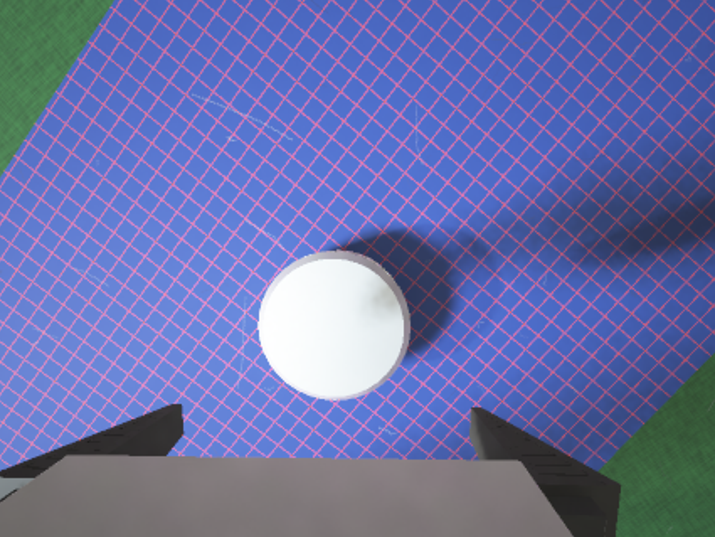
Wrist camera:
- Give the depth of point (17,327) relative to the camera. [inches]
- 8.8 inches.
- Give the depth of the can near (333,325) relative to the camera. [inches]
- 7.0 inches.
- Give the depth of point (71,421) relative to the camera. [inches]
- 8.9 inches.
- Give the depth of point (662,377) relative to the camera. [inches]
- 8.2 inches.
